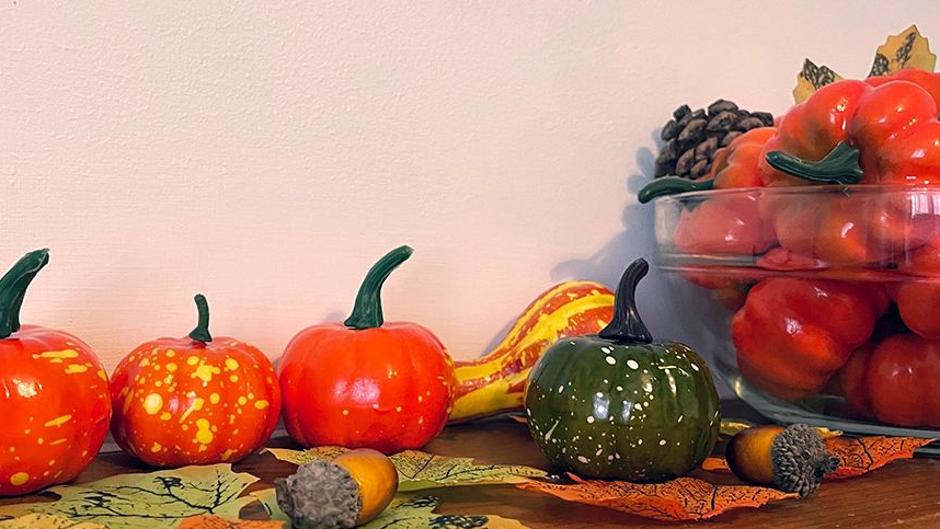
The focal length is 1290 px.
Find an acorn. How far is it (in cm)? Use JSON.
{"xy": [339, 492], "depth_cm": 39.6}
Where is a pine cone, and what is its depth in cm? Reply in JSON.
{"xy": [702, 137], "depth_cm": 61.9}
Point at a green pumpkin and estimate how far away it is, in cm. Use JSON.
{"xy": [623, 401], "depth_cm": 45.3}
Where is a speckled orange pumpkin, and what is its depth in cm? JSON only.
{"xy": [194, 399], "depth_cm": 47.2}
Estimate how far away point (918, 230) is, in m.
0.485
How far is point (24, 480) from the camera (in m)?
0.432
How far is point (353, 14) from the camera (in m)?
0.553
